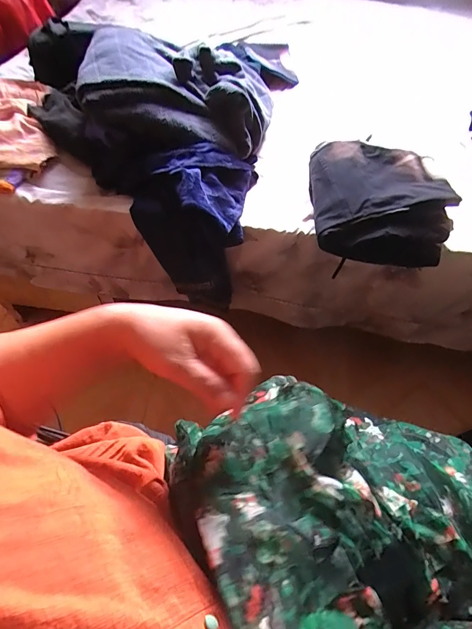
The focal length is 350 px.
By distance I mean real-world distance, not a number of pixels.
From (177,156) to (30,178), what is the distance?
27.6cm

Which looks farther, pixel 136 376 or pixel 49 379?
pixel 136 376

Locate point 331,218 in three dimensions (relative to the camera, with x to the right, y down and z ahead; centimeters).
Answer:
(16.1, -16.2, 59.3)

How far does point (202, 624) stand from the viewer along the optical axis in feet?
0.84

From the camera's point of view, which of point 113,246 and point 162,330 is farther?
point 113,246

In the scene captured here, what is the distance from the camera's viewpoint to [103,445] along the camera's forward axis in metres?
0.40

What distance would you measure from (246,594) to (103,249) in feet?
2.00

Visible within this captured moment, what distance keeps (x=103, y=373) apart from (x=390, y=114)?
130.2 cm

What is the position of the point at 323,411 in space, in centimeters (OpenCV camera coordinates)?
(9.0, 10.1, 36.4)

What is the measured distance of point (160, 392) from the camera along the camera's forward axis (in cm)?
92.2

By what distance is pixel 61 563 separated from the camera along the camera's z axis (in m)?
0.20

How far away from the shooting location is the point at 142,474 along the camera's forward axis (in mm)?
365

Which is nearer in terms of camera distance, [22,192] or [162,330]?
[162,330]

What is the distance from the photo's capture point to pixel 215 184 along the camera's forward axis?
0.64m

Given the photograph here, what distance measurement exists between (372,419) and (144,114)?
62.5 centimetres

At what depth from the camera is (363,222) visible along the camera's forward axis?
0.58m

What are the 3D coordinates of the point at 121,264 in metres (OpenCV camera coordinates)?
(-0.240, -0.104, 0.734)

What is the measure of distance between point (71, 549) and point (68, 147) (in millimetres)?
699

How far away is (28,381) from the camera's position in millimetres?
328

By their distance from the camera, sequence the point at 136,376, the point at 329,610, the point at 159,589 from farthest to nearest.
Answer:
the point at 136,376, the point at 329,610, the point at 159,589

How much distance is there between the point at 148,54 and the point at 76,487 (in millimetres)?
748

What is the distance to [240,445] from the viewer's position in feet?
1.21

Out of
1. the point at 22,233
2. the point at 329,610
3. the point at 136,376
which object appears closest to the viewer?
the point at 329,610
